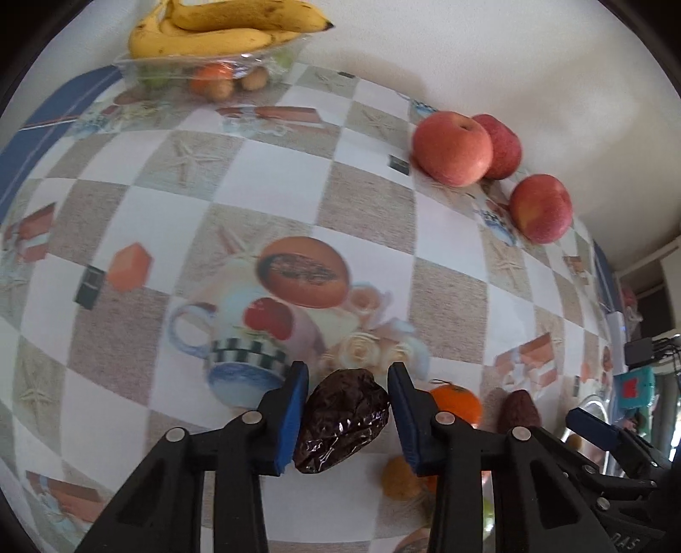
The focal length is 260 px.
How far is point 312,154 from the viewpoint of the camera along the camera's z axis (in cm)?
17.2

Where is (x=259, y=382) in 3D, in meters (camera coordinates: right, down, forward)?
(-0.043, 0.042, 0.123)

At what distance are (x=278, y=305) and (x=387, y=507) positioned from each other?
138mm

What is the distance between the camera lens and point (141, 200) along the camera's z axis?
123 mm

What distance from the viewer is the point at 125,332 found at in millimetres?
104

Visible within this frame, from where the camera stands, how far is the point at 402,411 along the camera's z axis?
90 millimetres

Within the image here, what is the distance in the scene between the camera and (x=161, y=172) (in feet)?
0.433

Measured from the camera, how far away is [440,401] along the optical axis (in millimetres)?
122

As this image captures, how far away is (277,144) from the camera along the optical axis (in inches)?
6.55

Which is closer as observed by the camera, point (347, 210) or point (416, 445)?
point (416, 445)

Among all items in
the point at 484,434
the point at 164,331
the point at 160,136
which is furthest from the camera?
the point at 160,136

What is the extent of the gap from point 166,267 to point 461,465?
0.522 ft

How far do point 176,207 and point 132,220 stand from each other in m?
0.032

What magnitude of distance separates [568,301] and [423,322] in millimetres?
231

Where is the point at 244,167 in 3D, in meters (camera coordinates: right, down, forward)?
(-0.068, -0.090, 0.152)

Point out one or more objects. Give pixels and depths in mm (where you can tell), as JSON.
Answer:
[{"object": "dark wrinkled avocado", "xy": [342, 420], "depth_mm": 102}, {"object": "clear bowl", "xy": [204, 68]}]

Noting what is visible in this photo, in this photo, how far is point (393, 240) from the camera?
168 millimetres

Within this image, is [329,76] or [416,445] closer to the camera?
[416,445]
